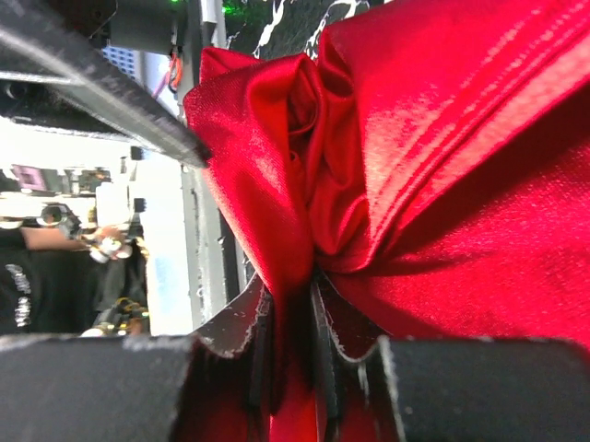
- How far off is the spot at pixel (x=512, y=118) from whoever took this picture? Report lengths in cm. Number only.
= 7.1
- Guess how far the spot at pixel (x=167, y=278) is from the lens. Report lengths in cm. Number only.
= 51.0
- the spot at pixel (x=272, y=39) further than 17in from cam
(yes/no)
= No
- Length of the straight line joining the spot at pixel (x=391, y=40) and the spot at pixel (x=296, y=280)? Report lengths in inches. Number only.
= 2.9
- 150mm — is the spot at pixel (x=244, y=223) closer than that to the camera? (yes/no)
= Yes
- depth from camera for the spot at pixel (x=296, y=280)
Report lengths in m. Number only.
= 0.115
